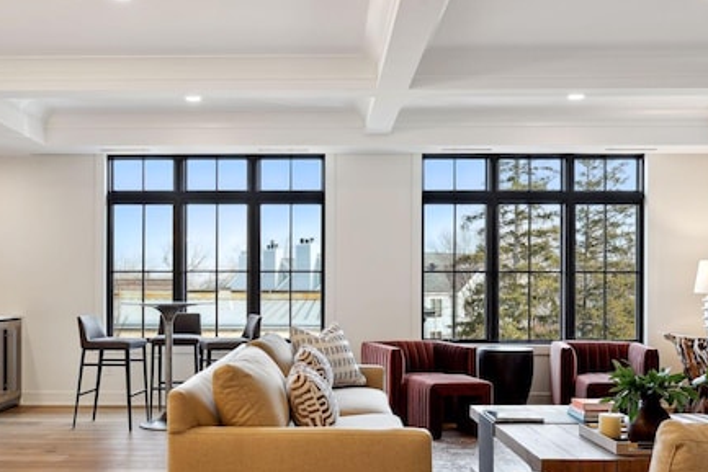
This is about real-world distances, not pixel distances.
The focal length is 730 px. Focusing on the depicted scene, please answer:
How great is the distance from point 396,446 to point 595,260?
5.33m

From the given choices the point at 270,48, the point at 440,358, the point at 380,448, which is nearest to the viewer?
the point at 380,448

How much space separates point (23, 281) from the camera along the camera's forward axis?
6.94 meters

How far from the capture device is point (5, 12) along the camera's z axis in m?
4.13

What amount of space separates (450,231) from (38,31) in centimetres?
428

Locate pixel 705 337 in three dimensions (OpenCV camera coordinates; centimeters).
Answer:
(308, 90, 659)

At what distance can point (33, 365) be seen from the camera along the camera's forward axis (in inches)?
271

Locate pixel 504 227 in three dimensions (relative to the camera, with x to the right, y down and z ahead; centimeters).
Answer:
(149, -7, 740)

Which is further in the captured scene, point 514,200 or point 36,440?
point 514,200

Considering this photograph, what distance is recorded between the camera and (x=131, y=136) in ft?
21.8

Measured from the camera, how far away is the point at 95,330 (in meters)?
5.93

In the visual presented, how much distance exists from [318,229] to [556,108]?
2.48 metres

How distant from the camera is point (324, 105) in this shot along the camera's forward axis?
21.2 feet

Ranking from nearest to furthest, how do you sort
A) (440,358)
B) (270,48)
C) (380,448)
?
(380,448) < (270,48) < (440,358)

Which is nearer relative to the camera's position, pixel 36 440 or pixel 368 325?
pixel 36 440

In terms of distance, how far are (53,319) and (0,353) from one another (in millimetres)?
632

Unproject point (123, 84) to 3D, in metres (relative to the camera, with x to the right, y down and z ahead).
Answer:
(-1.60, -1.05, 5.02)

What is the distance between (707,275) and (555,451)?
4192mm

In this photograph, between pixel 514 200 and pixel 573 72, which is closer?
pixel 573 72

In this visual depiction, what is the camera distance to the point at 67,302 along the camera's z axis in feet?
22.8

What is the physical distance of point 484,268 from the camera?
7354 millimetres

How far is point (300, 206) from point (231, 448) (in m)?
4.85

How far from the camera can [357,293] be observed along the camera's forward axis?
23.1 ft
